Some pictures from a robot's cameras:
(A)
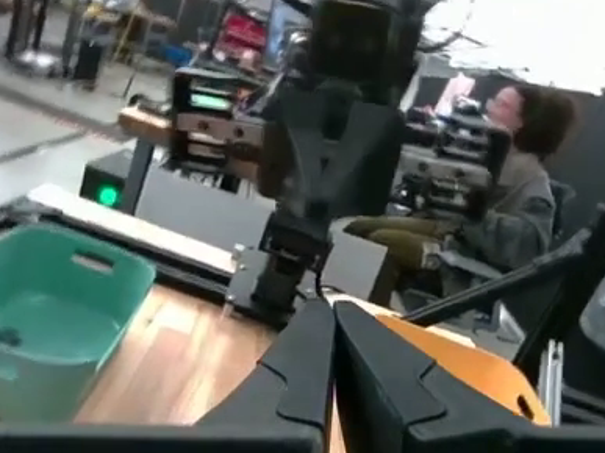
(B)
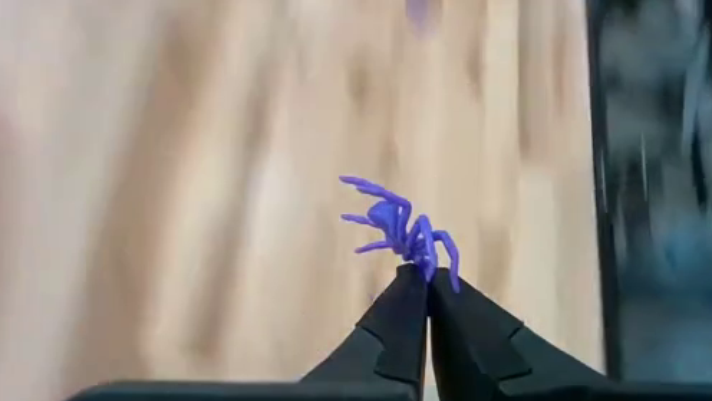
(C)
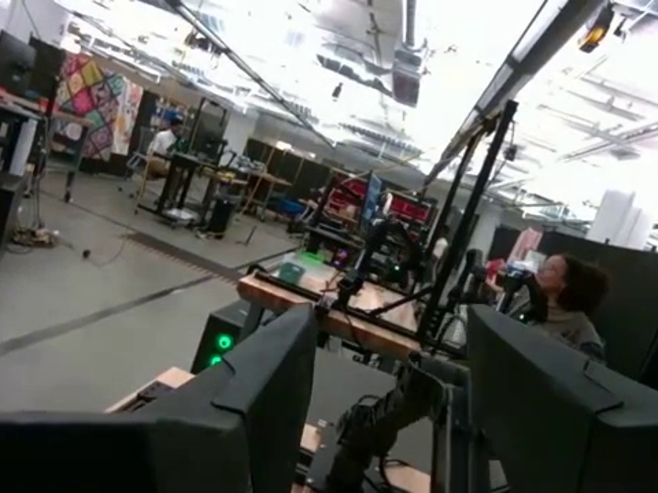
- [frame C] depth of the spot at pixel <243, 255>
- ~580.8 cm.
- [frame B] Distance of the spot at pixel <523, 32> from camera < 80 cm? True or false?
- True.
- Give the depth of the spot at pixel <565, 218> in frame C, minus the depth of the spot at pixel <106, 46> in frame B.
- 471.2 cm.
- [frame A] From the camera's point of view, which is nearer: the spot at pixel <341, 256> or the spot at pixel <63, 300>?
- The spot at pixel <63, 300>.
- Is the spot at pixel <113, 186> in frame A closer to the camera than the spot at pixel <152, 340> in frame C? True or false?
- True.
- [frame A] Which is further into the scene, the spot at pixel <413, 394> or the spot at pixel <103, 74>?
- The spot at pixel <103, 74>.
